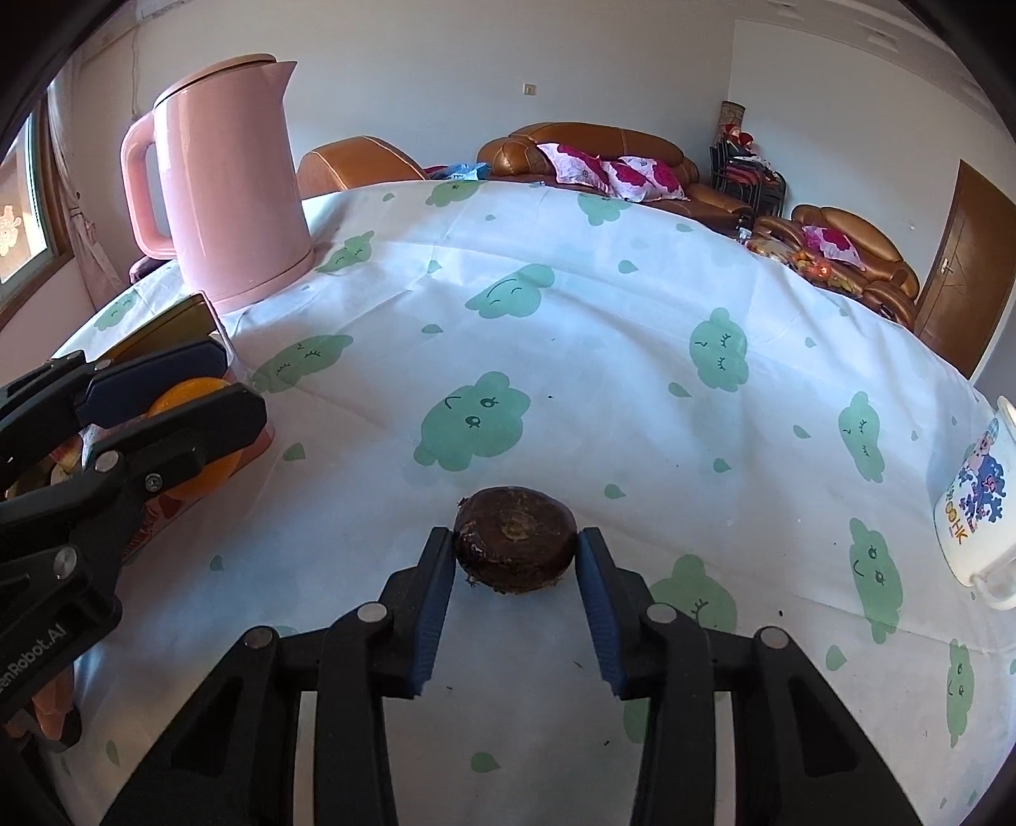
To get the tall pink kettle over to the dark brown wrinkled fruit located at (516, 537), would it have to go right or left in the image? right
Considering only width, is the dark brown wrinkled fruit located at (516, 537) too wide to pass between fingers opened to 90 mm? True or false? false
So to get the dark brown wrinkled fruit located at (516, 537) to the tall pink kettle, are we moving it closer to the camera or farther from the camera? farther
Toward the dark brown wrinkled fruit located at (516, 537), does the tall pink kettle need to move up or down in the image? down
